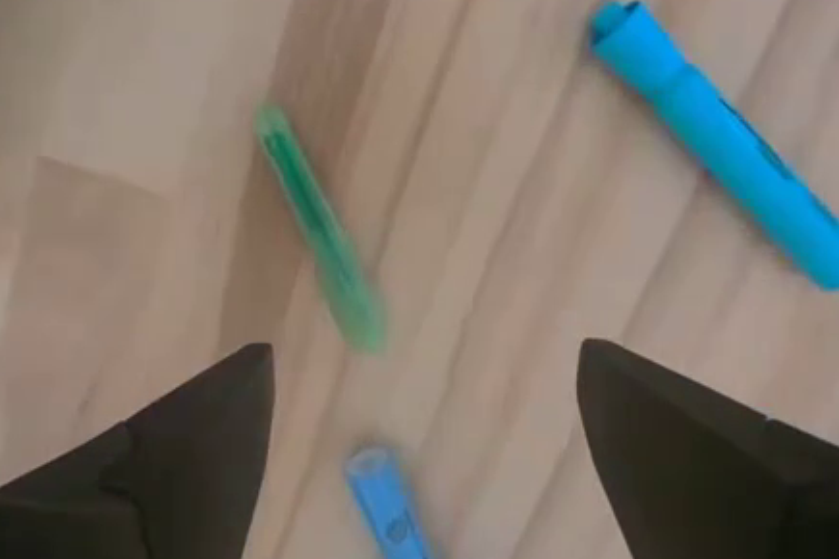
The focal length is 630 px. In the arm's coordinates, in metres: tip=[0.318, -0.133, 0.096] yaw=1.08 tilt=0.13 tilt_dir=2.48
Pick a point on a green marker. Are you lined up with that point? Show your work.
Green marker: pixel (321, 257)
Going straight down, the gripper lands at: (394, 242)
Gap right in the image ≈ -0.025 m
Gap up in the image ≈ -0.004 m
Image right, in the arm's axes = (cos(yaw), sin(yaw)) = (cos(1.08), sin(1.08)) = (0.471, 0.882)
Image up, in the arm's axes = (-sin(yaw), cos(yaw)) = (-0.882, 0.471)
Move = gap right × image right + gap up × image up = -0.025 × (0.471, 0.882) + (-0.004) × (-0.882, 0.471) = (-0.008, -0.024) m
New position = tip + move = (0.318, -0.133) + (-0.008, -0.024) = (0.310, -0.157) m
Distance to move = √((-0.008)² + (-0.024)²) = 0.025 m
Lined up (within 0.02 m)? 0.025 ≥ 0.02, so no
